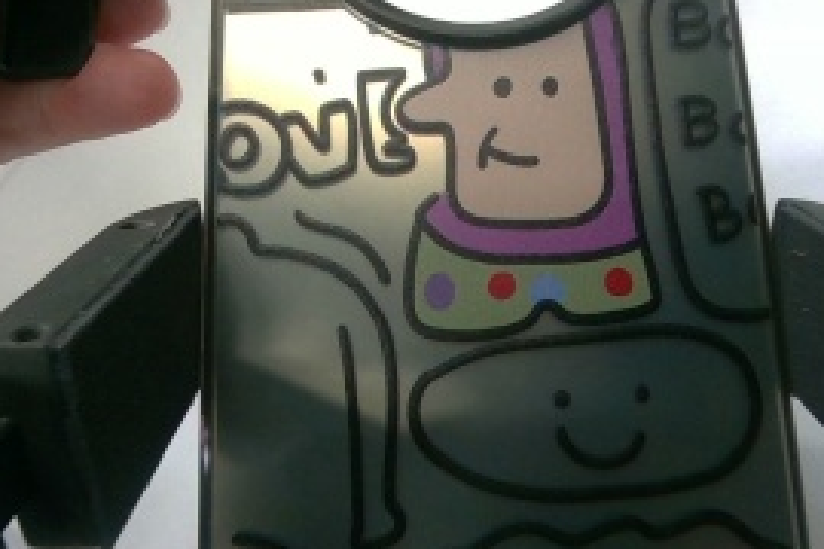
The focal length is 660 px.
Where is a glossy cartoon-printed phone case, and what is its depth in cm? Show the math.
Pixel: (498, 401)
Opposite edges: (212, 250), (764, 250)
Apparent span = 764 − 212 = 552 px
True span ≈ 8.0 cm
Depth = focal length × true span / apparent span = 660 × 8.0 / 552 = 9.6 cm
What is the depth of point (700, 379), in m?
0.093
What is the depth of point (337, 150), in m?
0.097
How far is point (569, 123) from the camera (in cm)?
9.6
